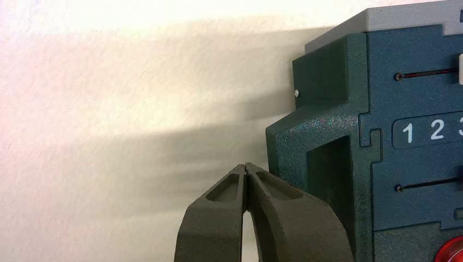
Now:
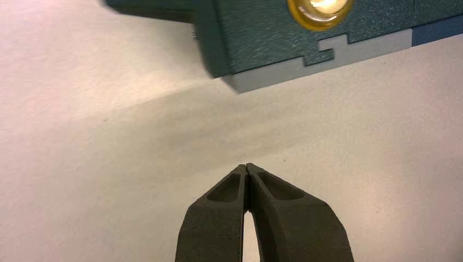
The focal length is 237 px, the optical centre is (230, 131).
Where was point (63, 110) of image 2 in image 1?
[149, 227]
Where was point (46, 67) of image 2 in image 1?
[144, 188]
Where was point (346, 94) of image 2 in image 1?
hidden
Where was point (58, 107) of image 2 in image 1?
[145, 223]
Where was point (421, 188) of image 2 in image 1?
out of view
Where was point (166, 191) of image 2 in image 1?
out of view
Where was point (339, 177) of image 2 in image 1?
out of view
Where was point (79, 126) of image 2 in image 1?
[160, 242]
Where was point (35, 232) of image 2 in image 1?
out of view
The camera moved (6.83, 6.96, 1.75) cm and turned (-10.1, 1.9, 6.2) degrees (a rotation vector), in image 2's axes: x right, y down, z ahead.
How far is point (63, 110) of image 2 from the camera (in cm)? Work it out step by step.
In image 1: (149, 227)
Lens distortion: small
With the camera's turn undone = (149, 227) rotated by (10.1, -1.9, -6.2) degrees = (153, 190)
Shift in x = 153 − 63 = 90 px
Pixels from centre = 153 − 230 = -77 px
Depth = (focal length × move right − pixels from centre × move ahead) / shift = (237 × 6.83 − (-77) × 1.75) / 90 = (1618.71 − (-134.75)) / 90 = 1753.46 / 90 = 19.5 cm
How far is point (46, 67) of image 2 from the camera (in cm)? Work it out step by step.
In image 1: (144, 188)
Lens distortion: small
With the camera's turn undone = (144, 188) rotated by (10.1, -1.9, -6.2) degrees = (142, 155)
Shift in x = 142 − 46 = 96 px
Pixels from centre = 142 − 230 = -88 px
Depth = (focal length × move right − pixels from centre × move ahead) / shift = (237 × 6.83 − (-88) × 1.75) / 96 = (1618.71 − (-154)) / 96 = 1772.71 / 96 = 18.5 cm
